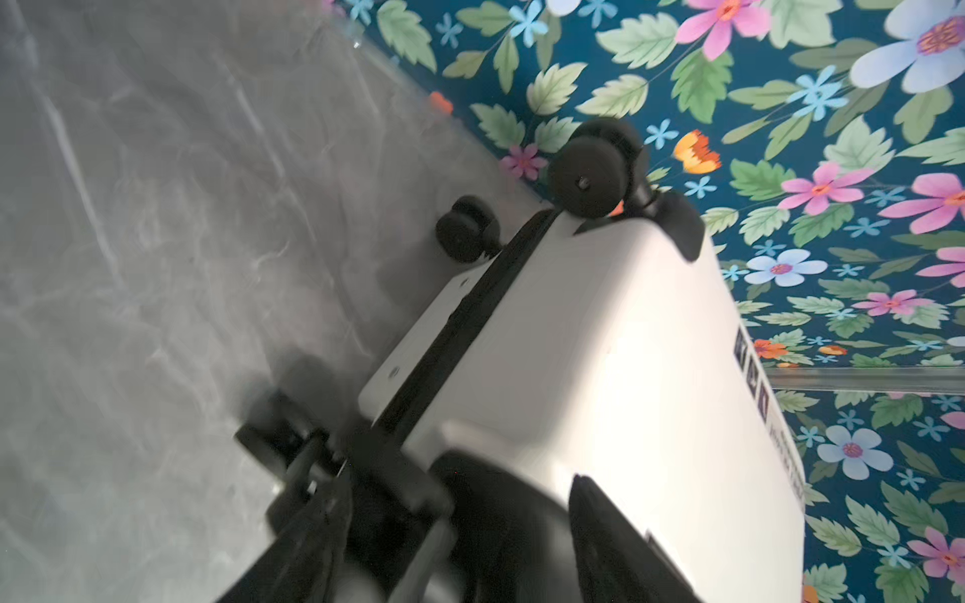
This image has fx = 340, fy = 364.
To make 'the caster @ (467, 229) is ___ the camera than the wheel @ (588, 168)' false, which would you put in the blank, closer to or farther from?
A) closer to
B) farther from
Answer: A) closer to
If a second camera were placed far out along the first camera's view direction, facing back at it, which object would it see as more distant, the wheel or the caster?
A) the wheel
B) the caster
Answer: A) the wheel
